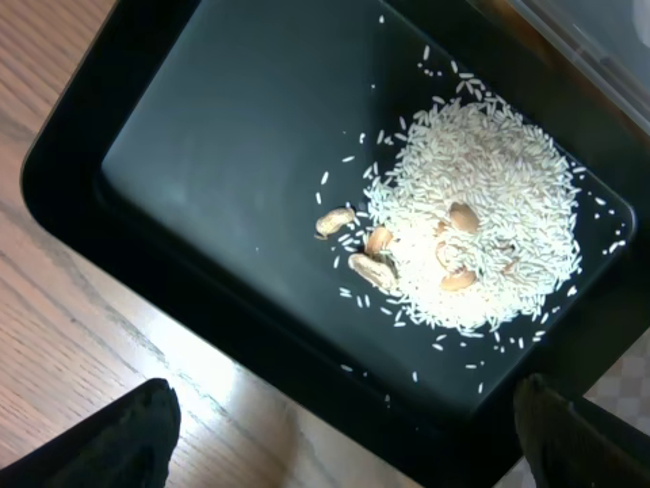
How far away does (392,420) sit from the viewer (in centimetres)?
24.9

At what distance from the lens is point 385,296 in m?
0.241

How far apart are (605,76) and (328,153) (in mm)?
142

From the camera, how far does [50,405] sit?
273 millimetres

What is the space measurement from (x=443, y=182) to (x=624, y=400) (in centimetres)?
16.9

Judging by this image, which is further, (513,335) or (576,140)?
(513,335)

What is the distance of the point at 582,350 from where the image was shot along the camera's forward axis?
219mm

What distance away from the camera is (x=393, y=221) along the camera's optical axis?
0.230 m

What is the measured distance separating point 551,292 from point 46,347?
0.292m

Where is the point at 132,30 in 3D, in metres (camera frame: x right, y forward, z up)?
(-0.085, 0.197, 0.094)

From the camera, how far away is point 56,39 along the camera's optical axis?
0.745 feet

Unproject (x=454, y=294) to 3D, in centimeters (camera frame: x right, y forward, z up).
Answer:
(7.0, 23.5, -2.7)

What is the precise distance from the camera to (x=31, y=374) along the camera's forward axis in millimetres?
269

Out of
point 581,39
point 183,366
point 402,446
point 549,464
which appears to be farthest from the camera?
point 183,366

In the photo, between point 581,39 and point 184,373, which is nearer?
point 581,39

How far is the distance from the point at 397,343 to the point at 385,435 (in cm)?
4.9

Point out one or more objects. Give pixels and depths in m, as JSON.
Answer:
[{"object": "black tray", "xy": [220, 136], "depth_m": 0.229}, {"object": "rice crumbs", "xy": [475, 244], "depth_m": 0.226}]

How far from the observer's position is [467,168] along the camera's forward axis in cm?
22.0
